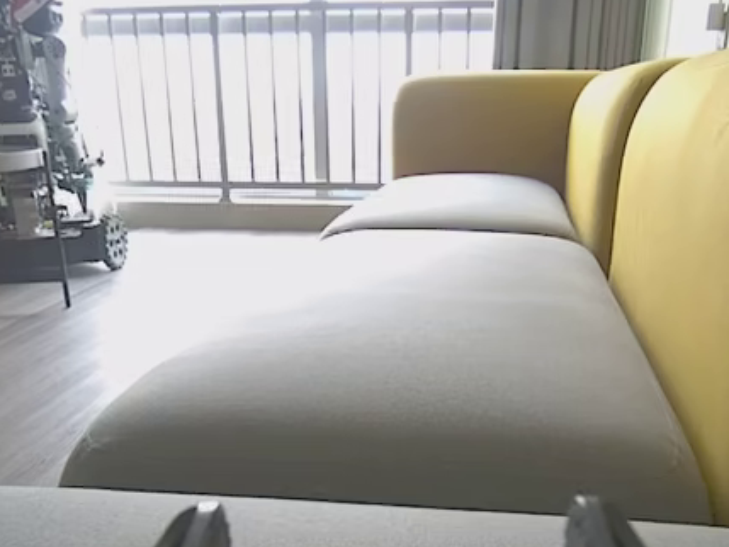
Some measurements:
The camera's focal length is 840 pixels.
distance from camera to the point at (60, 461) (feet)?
4.7
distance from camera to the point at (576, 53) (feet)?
10.2
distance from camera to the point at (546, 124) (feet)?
8.0
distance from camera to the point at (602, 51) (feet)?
10.1
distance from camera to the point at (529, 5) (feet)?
10.2
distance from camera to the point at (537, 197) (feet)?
6.5
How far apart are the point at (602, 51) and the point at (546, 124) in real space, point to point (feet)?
2.7
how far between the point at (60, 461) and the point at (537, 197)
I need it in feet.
3.9
